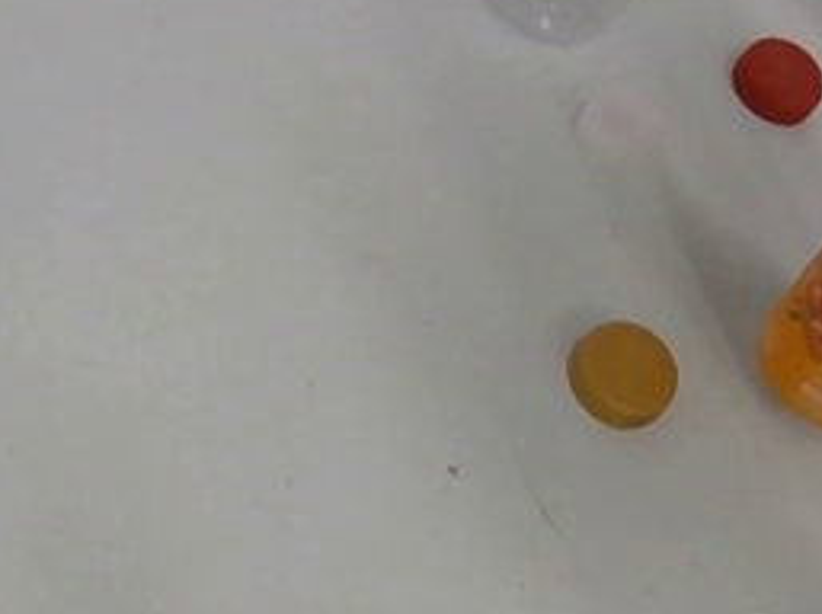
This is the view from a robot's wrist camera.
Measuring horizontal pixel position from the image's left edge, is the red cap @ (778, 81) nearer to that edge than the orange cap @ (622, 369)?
no
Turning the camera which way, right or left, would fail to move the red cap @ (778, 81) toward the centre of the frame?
left
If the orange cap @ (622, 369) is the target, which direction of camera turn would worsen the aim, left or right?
left
